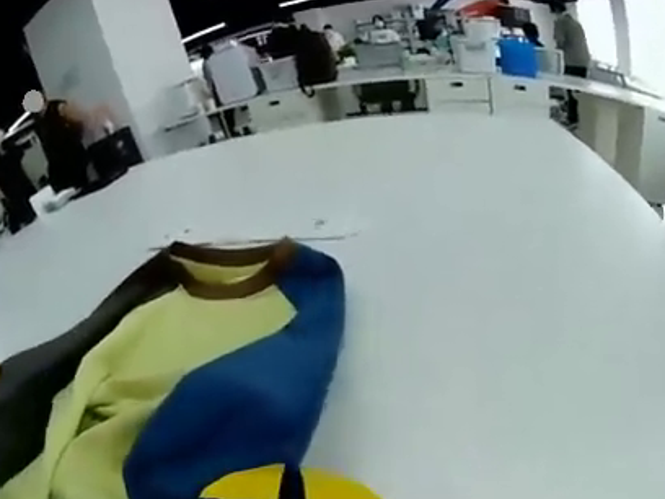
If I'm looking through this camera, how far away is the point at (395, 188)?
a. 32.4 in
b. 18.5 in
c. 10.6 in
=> b.
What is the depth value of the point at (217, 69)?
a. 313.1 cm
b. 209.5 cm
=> b.
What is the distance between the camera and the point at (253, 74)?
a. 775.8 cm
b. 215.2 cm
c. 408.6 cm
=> b.
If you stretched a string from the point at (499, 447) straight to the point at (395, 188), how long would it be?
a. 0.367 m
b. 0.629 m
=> a.
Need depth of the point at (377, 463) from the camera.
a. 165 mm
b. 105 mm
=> a.
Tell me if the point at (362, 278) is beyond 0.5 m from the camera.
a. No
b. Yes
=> a.
